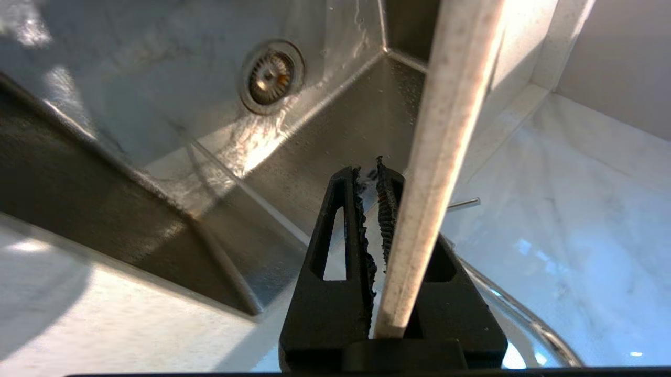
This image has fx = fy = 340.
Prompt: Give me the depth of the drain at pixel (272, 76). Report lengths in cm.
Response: Roughly 50.6 centimeters.

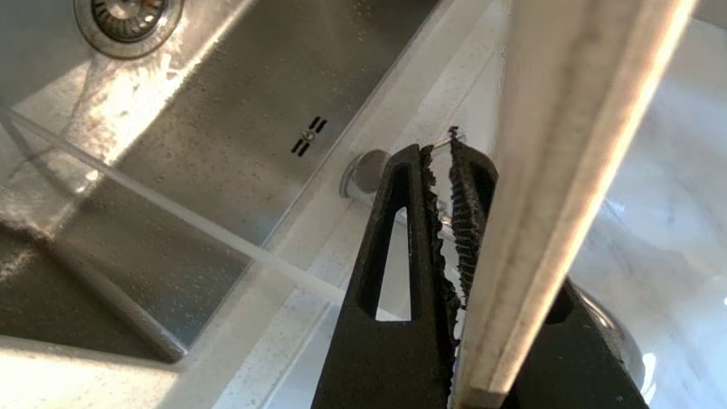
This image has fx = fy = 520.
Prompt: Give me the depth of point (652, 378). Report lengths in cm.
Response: Roughly 50.1 centimeters.

